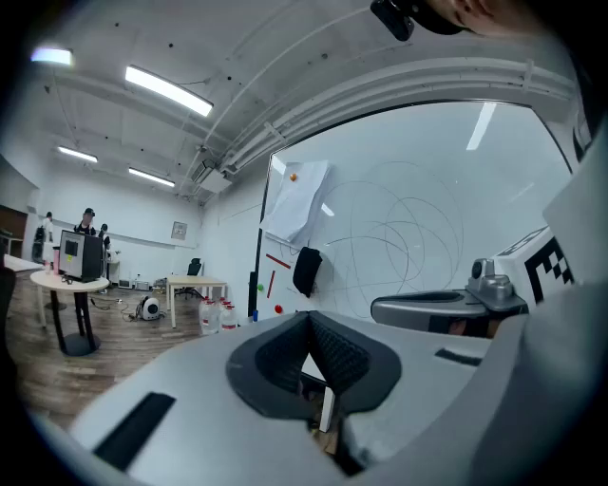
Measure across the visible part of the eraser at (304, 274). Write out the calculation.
Real span ≈ 12.6 cm
Edges: (299, 292), (313, 248)
Span in the image = sqrt((313 - 299)^2 + (292 - 248)^2) = 46 px
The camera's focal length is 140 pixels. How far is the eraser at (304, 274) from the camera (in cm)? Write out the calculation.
Depth = focal length * real span / span in the image = 140 * 12.6 / 46 = 38.3 cm
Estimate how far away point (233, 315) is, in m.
1.846
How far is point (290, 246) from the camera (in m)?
0.477
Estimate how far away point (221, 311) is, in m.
1.834
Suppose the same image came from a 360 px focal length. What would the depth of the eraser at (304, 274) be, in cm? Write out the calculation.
Depth = focal length * real span / span in the image = 360 * 12.6 / 46 = 98.6 cm
